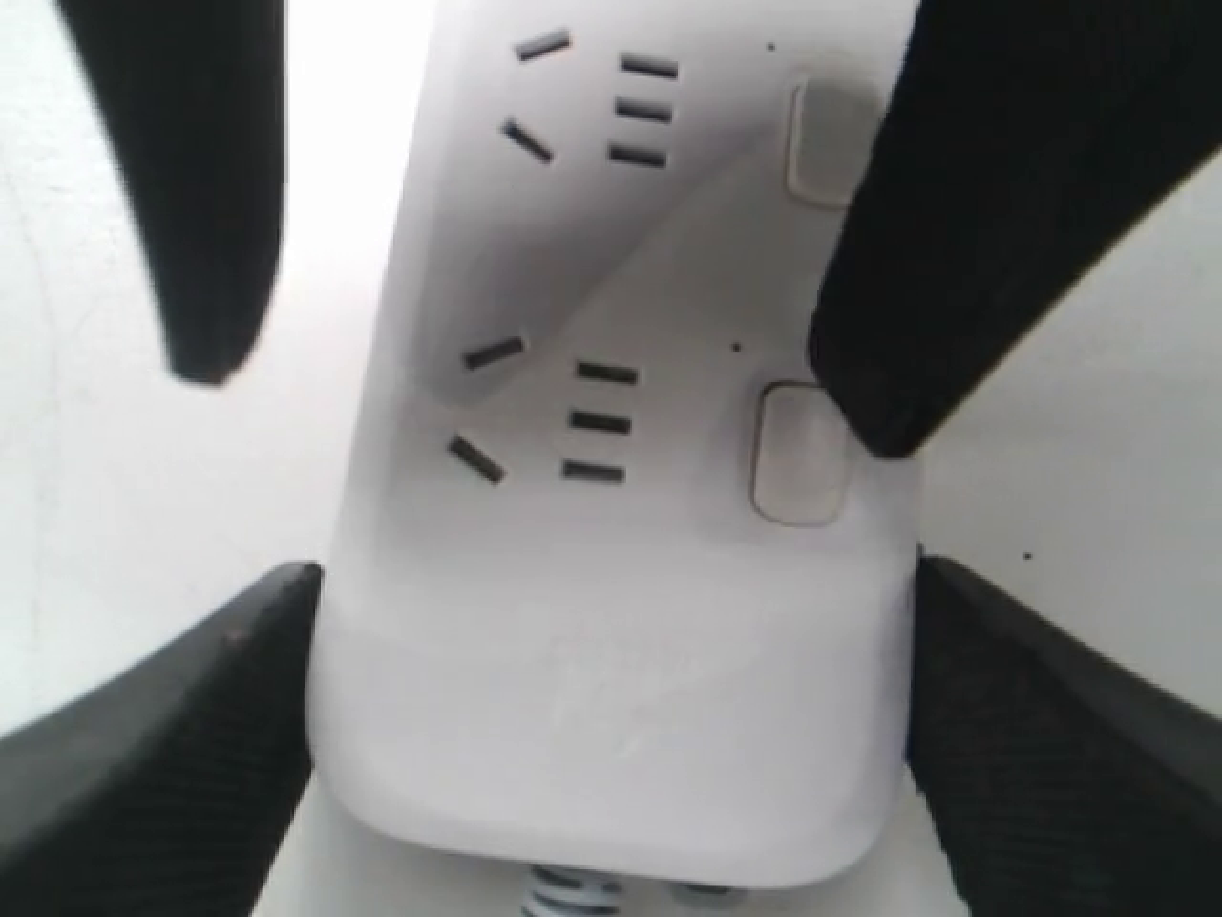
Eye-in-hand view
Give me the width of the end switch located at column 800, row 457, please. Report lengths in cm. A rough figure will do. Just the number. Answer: 1
